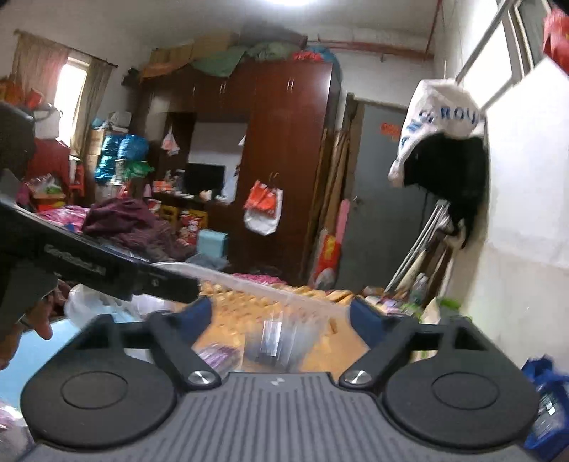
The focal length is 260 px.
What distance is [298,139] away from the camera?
231.4 cm

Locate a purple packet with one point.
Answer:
(217, 355)

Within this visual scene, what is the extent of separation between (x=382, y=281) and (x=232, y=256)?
152.7 centimetres

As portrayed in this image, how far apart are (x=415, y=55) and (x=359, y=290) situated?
8.815ft

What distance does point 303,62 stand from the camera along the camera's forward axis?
2.187 metres

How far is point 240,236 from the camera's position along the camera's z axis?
2599 mm

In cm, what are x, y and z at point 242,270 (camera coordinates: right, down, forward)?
(-39.5, 32.5, 259.4)

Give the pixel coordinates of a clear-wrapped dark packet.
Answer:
(272, 341)

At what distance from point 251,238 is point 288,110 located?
4.229 feet

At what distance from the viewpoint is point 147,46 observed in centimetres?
301.0

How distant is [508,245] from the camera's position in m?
0.701

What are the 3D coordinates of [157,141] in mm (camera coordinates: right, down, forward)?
(-1536, -1192, 2873)

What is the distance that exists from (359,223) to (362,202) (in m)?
0.213

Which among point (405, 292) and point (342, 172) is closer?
point (405, 292)

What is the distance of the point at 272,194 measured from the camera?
238.9cm

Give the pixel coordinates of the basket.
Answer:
(249,284)

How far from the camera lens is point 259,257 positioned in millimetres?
2544

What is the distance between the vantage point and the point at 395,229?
243.2 centimetres

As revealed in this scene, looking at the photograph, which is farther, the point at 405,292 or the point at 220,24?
the point at 220,24

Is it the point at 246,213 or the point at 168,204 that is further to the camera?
the point at 168,204
